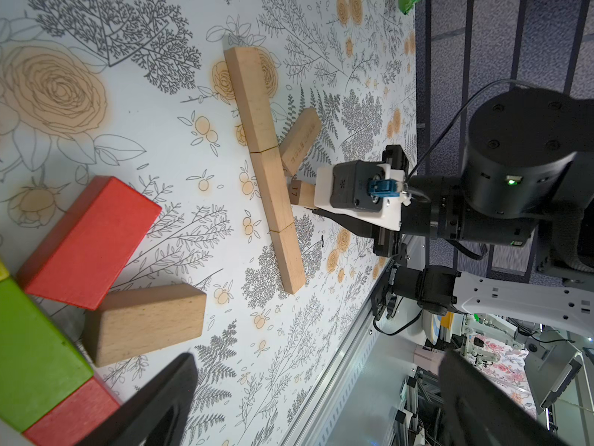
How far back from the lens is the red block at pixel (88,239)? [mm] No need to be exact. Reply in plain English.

Roughly 129 millimetres.

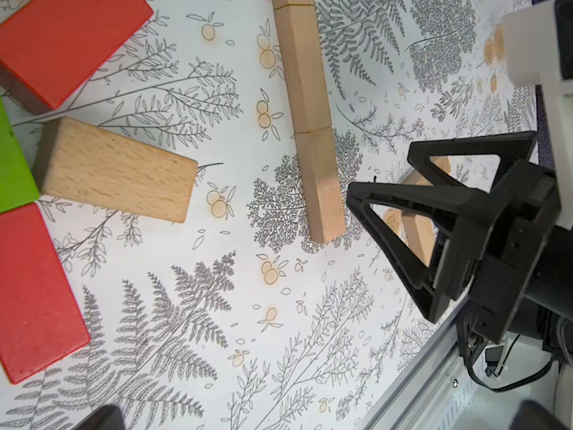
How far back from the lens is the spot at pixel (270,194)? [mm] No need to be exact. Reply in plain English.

Roughly 262 millimetres.

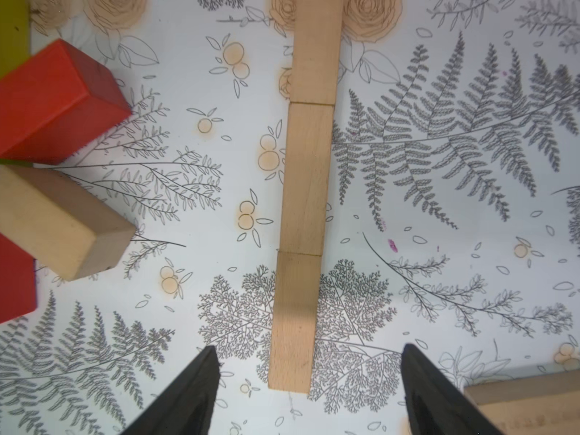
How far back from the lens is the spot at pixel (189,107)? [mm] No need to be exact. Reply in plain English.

Roughly 151 millimetres.

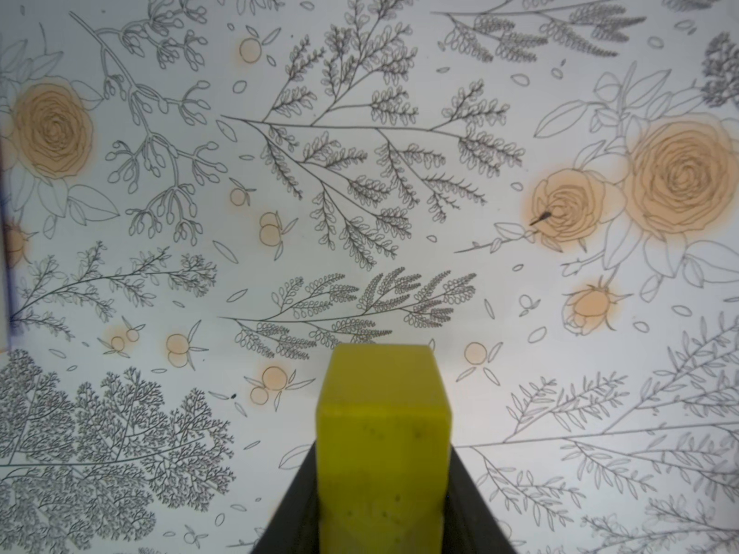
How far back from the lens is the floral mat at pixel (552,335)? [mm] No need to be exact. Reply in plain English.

Roughly 126 millimetres.

